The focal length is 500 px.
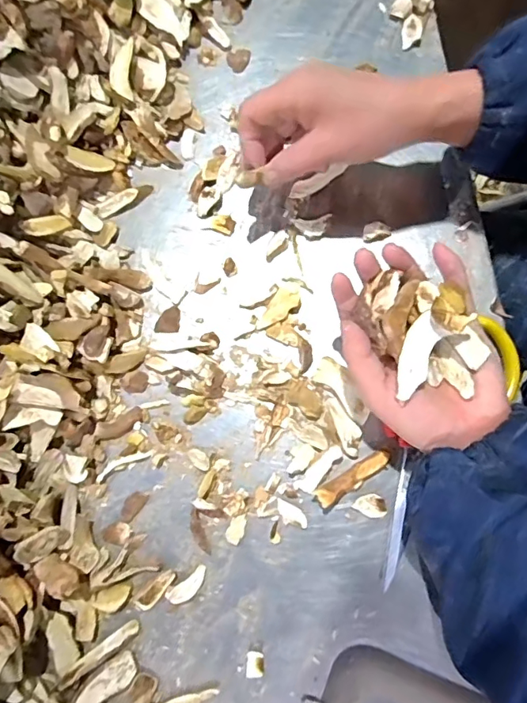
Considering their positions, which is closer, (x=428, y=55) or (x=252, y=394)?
(x=252, y=394)

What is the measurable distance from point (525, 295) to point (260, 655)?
0.345 metres

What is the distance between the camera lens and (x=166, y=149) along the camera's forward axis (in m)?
0.416

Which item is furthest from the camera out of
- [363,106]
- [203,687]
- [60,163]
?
[60,163]

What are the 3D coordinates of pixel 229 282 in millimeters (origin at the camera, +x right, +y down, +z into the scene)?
(-27, -55, 398)

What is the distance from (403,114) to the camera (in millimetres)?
310

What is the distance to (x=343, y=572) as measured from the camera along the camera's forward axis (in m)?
0.352

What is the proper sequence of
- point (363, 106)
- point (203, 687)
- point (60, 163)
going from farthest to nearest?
point (60, 163) > point (203, 687) > point (363, 106)

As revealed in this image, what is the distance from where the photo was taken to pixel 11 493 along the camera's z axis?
34.8cm

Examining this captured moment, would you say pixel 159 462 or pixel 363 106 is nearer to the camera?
pixel 363 106

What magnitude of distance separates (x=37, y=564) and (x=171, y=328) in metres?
0.189

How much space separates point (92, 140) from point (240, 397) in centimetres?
25.6

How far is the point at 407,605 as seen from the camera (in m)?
0.344

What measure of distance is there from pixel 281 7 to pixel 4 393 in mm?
404

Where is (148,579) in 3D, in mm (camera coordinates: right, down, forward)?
(-83, 164, 358)

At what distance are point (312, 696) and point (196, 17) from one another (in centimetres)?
54.8

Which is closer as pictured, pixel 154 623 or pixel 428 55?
pixel 154 623

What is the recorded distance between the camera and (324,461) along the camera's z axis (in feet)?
1.177

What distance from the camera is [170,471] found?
1.228 feet

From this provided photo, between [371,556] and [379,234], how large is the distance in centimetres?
24.0

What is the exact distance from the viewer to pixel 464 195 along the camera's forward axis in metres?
0.399

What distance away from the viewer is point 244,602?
0.353 meters

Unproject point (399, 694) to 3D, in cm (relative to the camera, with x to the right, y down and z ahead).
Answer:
(9.2, 23.3, 33.8)
